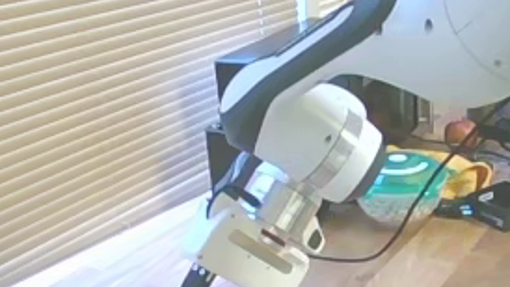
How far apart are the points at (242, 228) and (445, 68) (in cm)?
31.9
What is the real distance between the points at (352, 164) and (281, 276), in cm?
20.8
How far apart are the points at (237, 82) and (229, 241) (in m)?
0.172
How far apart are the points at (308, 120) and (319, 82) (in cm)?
7.1
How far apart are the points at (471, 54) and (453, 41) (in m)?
0.018
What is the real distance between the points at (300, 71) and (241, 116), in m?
0.089
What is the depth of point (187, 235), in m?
0.782
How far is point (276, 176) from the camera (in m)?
0.826
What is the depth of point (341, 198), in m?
0.770
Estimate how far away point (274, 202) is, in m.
0.821
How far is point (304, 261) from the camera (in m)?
0.911
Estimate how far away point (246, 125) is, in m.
0.715
